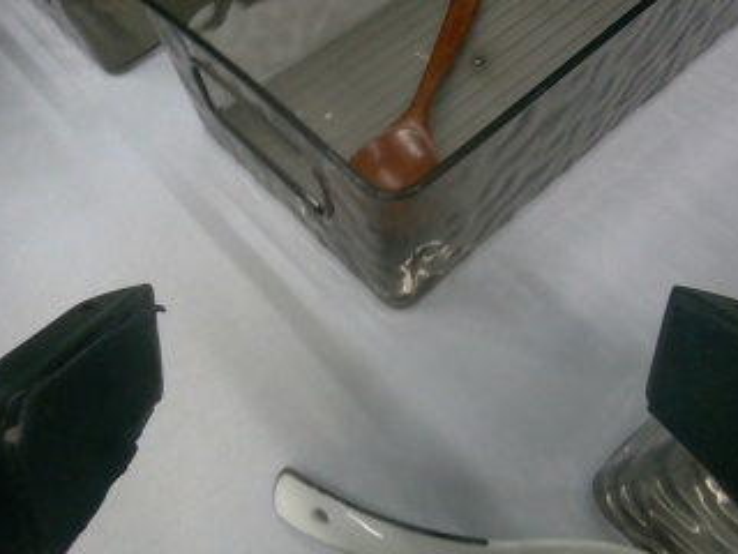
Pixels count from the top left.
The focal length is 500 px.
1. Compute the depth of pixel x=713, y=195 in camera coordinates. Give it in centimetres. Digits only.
21.4
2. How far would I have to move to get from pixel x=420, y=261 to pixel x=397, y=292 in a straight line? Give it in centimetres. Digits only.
1.7
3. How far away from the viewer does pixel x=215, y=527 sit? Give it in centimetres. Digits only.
16.7
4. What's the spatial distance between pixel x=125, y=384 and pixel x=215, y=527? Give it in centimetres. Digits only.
11.7
